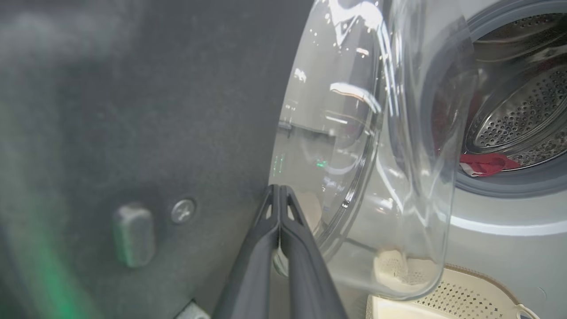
At what distance from the camera does the surface at x=425, y=308 appear? Answer in inches. -> 18.5 inches
